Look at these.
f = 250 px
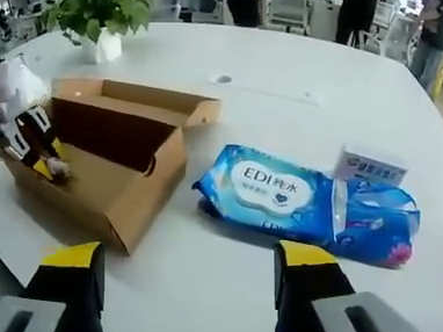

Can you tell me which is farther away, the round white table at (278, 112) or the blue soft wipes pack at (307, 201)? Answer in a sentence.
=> It would be the round white table.
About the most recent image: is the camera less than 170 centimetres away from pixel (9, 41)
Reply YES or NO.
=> NO
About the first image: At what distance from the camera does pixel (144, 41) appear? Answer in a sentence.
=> That's 86.7 centimetres.
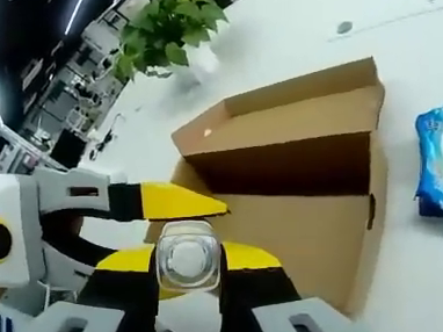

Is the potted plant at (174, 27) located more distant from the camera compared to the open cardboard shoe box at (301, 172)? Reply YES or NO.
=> YES
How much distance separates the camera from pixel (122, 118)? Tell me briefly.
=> Close to 112.1 centimetres.
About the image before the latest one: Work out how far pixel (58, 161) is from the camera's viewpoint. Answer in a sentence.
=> It's about 32.4 centimetres away.
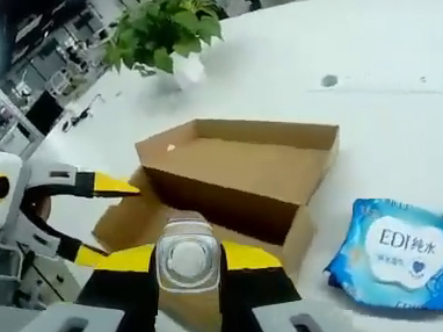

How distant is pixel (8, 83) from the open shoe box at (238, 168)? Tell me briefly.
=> ~683.5 centimetres
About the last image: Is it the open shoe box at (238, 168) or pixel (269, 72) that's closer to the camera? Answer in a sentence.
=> That would be the open shoe box at (238, 168).
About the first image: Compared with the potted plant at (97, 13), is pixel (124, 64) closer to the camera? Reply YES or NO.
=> NO
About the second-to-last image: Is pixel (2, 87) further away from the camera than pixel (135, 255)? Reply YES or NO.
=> YES
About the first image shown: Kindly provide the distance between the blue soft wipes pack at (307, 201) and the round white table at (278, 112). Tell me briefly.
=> Best guess: 24.8 centimetres.
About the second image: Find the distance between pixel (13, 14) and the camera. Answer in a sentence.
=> I'd estimate 231.1 centimetres.
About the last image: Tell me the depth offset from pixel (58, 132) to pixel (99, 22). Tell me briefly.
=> Something like 378.5 centimetres.
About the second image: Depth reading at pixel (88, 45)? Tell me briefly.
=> About 517.9 centimetres.
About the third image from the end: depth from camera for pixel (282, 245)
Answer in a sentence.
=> Pixel (282, 245) sits about 10.4 centimetres away.
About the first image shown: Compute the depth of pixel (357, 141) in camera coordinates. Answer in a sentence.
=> The depth is 42.7 centimetres.
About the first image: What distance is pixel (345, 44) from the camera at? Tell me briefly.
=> Roughly 219.3 centimetres from the viewpoint.
